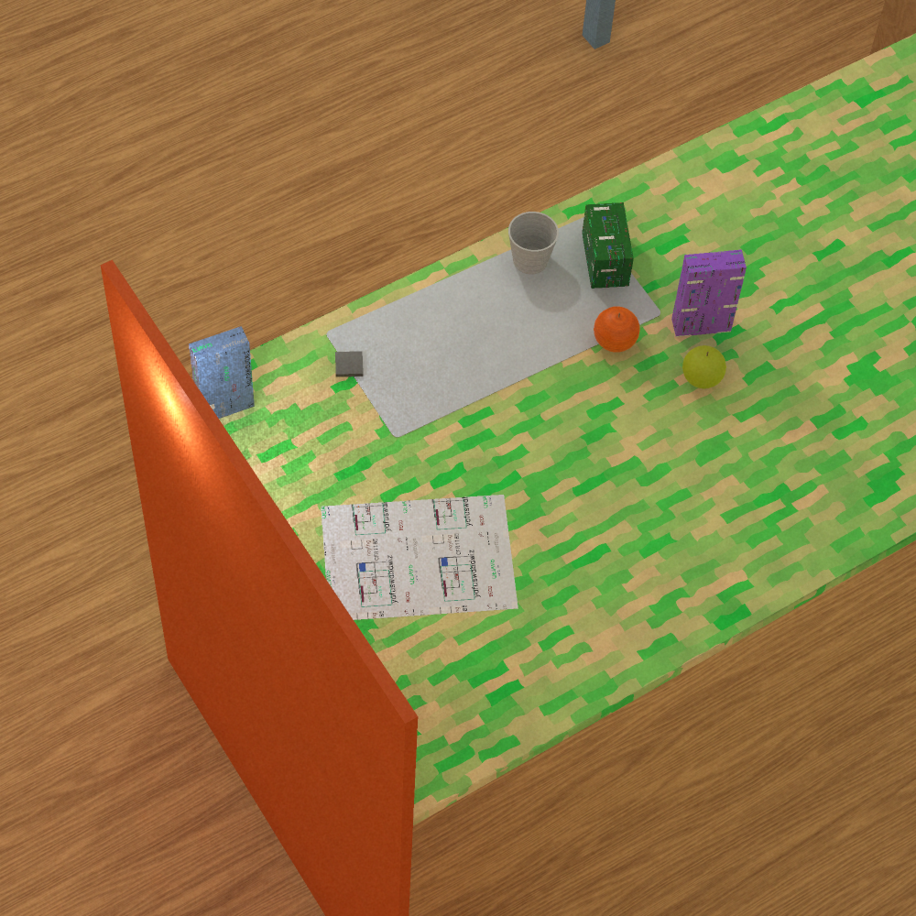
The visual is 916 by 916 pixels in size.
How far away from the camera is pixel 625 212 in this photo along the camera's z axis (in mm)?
3733

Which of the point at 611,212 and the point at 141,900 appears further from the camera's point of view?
the point at 141,900

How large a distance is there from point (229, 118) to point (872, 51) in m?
1.539

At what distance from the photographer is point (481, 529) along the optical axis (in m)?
3.480

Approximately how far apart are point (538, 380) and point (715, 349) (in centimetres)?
30.1

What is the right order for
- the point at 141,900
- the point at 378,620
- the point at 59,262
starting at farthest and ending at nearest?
1. the point at 59,262
2. the point at 141,900
3. the point at 378,620

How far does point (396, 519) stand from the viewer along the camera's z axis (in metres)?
3.485

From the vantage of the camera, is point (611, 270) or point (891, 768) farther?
point (891, 768)

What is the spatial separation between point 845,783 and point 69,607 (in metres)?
1.603

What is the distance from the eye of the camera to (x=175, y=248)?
4.926 m

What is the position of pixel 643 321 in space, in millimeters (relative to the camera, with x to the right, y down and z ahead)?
(317, -234, 3710)

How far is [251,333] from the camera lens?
4808 millimetres

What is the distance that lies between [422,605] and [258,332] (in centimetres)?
154.5

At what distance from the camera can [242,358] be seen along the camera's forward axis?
346.3cm

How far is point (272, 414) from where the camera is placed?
3.584 m

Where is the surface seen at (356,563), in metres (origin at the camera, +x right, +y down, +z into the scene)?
(-0.161, 0.168, 3.439)

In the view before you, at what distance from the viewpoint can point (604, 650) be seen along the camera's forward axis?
3373 mm
